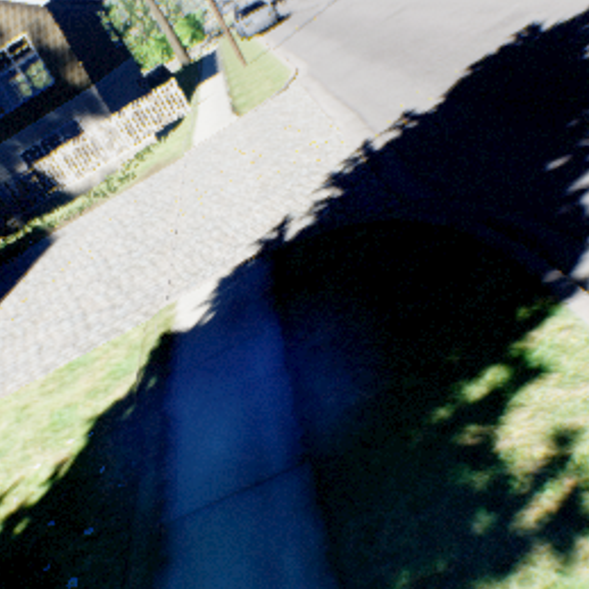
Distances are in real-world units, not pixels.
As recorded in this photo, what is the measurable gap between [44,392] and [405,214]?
4.84 m

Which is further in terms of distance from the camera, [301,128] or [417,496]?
[301,128]

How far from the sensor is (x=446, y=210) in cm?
758

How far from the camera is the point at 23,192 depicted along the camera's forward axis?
2545 cm

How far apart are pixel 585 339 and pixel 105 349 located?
599 cm

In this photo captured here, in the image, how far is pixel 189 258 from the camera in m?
10.5

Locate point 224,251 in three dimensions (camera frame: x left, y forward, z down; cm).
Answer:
(102, 986, -59)

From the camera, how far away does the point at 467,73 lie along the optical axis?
455 inches

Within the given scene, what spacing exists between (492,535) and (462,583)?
11.9 inches

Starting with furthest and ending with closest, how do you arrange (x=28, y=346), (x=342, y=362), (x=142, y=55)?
(x=142, y=55) > (x=28, y=346) > (x=342, y=362)

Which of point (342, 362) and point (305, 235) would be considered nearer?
point (342, 362)

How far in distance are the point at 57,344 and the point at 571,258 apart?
23.1ft

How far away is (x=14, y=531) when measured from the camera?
617cm

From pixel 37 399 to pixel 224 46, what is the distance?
1538 inches

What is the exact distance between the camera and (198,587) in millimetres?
4348

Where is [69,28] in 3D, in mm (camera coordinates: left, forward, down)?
(8983, 27670, -10508)

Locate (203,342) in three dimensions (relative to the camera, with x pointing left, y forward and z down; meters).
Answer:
(0.98, 7.45, 0.49)

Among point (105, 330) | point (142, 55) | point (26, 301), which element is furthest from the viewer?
point (142, 55)

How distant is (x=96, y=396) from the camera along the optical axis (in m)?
7.85

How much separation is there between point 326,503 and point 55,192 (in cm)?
2348

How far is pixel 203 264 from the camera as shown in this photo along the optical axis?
9865 millimetres

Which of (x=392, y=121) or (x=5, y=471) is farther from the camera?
(x=392, y=121)

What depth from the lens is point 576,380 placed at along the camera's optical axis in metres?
4.46
